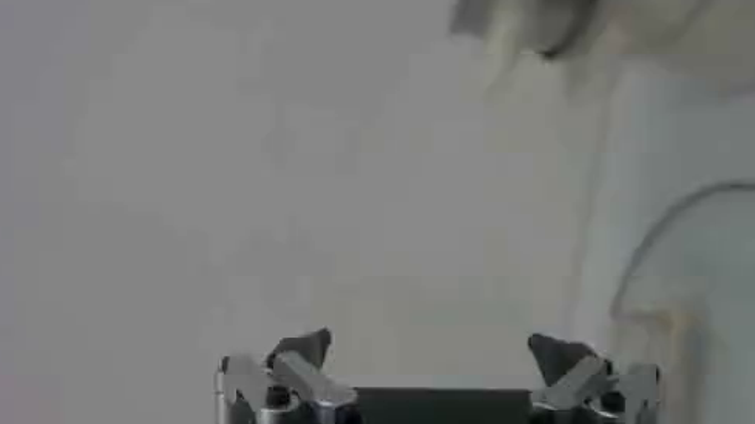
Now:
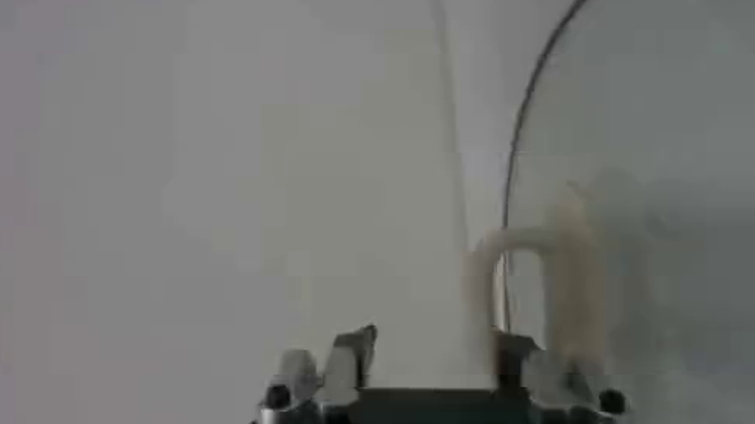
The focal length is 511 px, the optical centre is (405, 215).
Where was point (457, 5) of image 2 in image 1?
[619, 138]
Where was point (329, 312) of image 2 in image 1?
[456, 323]
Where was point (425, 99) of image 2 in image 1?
[572, 193]
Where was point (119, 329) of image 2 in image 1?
[314, 287]
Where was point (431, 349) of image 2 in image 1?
[520, 375]
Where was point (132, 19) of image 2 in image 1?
[389, 84]
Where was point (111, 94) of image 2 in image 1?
[361, 130]
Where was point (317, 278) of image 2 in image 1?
[455, 296]
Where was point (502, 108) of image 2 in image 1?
[634, 225]
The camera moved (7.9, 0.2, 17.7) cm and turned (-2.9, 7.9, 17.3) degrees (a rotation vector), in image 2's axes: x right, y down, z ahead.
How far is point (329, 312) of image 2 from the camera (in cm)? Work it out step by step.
Match in image 1: (456, 323)
Lens distortion: small
Without the rotation = (456, 323) rotated by (2.9, -7.9, -17.3) degrees = (412, 287)
Parallax in x = 412 − 329 = 83 px
Pixels from centre = 412 − 405 = 7 px
Depth = (focal length × move right − pixels from centre × move ahead) ÷ parallax = (511 × 7.9 − 7 × 17.7) ÷ 83 = (4036.9 − 123.9) ÷ 83 = 3913 ÷ 83 = 47.1 cm
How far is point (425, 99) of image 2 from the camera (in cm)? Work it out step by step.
Match in image 1: (572, 193)
Lens distortion: small
Without the rotation = (572, 193) rotated by (2.9, -7.9, -17.3) degrees = (481, 131)
Parallax in x = 481 − 425 = 56 px
Pixels from centre = 481 − 405 = 76 px
Depth = (focal length × move right − pixels from centre × move ahead) ÷ parallax = (511 × 7.9 − 76 × 17.7) ÷ 56 = (4036.9 − 1345.2) ÷ 56 = 2691.7 ÷ 56 = 48.1 cm
